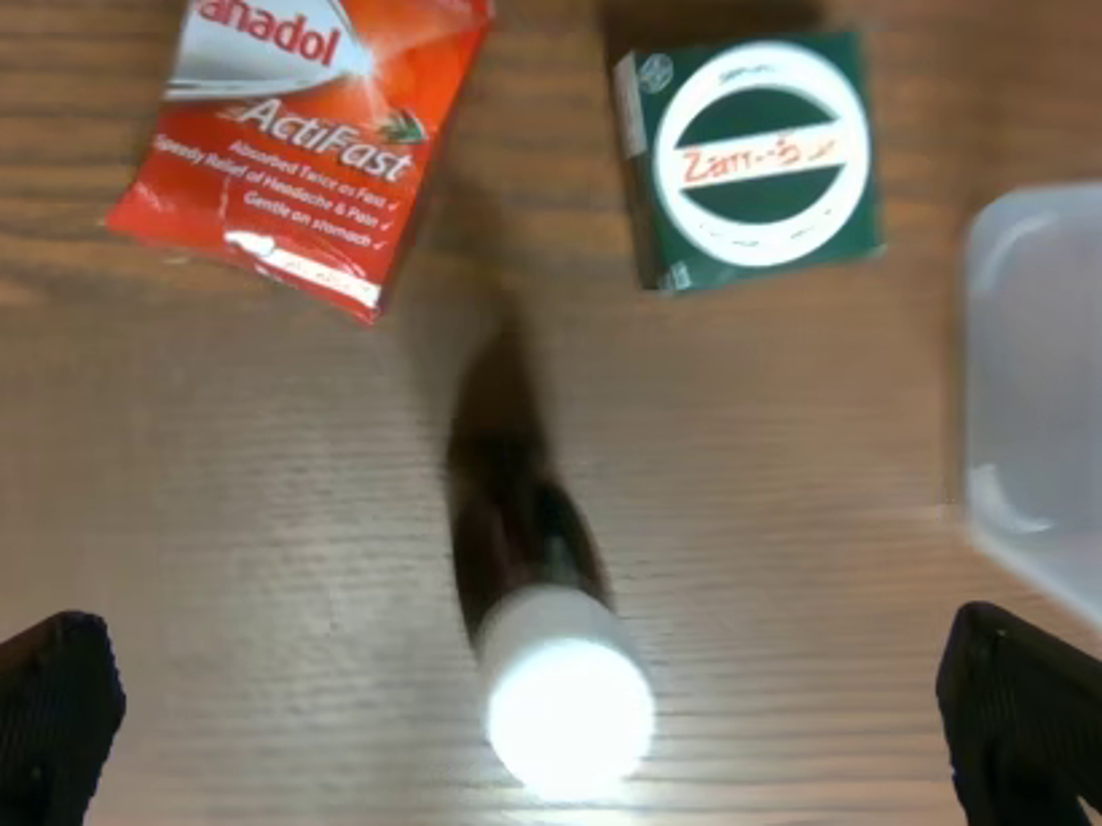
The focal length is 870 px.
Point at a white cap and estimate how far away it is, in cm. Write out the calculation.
Position in the image: (569, 717)
Edges: (488, 700), (648, 682)
Apparent size = sqrt((648 - 488)**2 + (700 - 682)**2) = 161 px
Physical size ~ 2.8 cm
Depth = focal length * physical size / apparent size = 870 * 2.8 / 161 = 15.1 cm
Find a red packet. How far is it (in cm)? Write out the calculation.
Position in the image: (325, 44)
Edges: (178, 60), (428, 156)
Apparent size = sqrt((428 - 178)**2 + (156 - 60)**2) = 268 px
Physical size ~ 6.2 cm
Depth = focal length * physical size / apparent size = 870 * 6.2 / 268 = 20.1 cm
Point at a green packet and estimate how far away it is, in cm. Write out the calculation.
Position in the image: (749, 151)
Edges: (632, 175), (871, 141)
Apparent size = sqrt((871 - 632)**2 + (175 - 141)**2) = 241 px
Physical size ~ 6.5 cm
Depth = focal length * physical size / apparent size = 870 * 6.5 / 241 = 23.5 cm
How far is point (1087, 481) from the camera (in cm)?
28.0
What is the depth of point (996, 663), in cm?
8.5
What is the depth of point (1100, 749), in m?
0.070
